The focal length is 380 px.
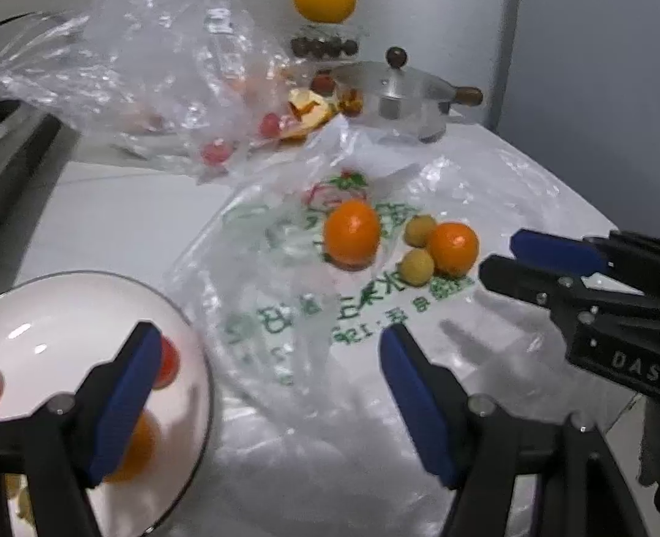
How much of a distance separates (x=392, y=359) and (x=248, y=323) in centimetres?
13.4

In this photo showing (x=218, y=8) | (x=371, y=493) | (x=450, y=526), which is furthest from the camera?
(x=218, y=8)

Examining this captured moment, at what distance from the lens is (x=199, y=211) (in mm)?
307

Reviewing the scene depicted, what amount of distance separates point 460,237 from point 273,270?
134 millimetres

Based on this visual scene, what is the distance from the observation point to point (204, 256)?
0.22 m

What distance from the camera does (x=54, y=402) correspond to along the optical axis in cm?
6.6

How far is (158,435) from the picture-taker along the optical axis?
6.26 inches

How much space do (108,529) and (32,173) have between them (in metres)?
0.40

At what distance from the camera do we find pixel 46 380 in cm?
16.6

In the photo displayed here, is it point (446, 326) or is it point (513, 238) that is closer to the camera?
point (513, 238)

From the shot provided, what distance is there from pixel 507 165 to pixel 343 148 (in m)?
0.17

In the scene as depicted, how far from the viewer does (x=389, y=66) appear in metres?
0.43

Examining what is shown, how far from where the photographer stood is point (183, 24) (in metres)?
0.28

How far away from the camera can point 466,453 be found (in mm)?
71

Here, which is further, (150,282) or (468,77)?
(468,77)

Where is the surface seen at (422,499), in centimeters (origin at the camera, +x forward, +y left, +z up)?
(15.7, -5.0, -11.4)

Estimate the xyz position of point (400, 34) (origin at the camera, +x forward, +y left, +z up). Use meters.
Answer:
(0.662, -0.166, 0.476)

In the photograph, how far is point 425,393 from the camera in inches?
3.45

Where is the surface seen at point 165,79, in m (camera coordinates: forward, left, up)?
(0.296, 0.151, 0.178)

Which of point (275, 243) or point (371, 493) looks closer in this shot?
point (371, 493)

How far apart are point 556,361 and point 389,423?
5.19 inches

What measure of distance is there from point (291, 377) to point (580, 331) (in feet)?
0.48

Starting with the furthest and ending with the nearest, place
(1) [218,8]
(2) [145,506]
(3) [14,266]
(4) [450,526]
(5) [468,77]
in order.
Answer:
(5) [468,77] → (1) [218,8] → (3) [14,266] → (2) [145,506] → (4) [450,526]
